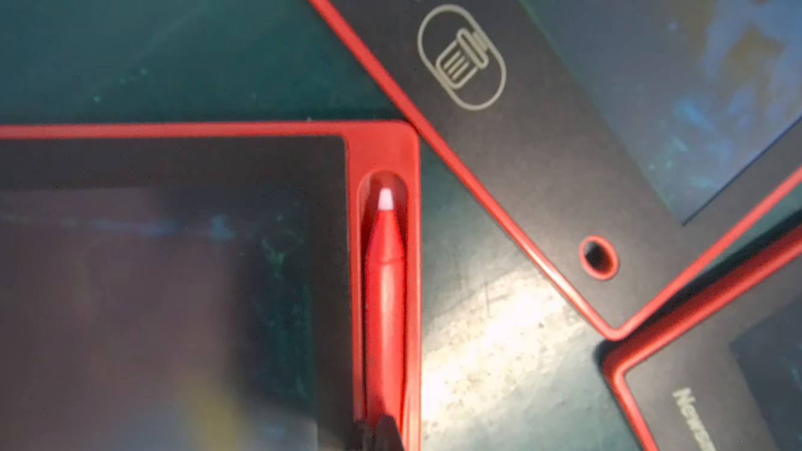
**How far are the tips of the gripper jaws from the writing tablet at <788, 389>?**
~4.2 inches

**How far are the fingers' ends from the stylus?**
~1.6 inches

